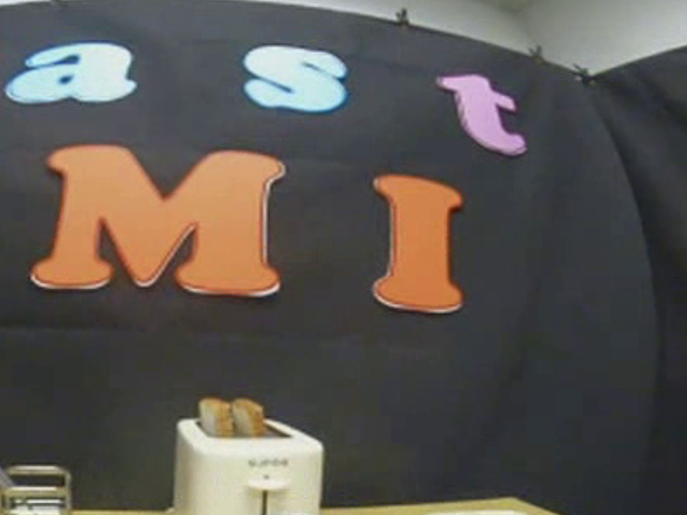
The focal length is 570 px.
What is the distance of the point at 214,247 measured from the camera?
740mm

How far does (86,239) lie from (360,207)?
0.374 metres

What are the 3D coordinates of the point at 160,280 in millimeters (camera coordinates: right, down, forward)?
(-230, 30, 703)

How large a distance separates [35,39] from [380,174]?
57.0cm

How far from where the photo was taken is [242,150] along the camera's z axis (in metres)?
0.783

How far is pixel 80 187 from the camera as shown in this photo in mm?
707

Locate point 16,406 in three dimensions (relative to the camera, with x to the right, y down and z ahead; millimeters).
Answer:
(-415, 203, 617)

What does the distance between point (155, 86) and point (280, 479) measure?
0.647 metres

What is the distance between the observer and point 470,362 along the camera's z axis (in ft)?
2.652

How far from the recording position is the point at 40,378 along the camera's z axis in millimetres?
635

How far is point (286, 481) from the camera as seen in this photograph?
41.9cm

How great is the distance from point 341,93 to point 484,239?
0.321 m

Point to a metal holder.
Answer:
(35, 510)

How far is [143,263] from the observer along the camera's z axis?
70.8cm

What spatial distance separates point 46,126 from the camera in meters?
0.715
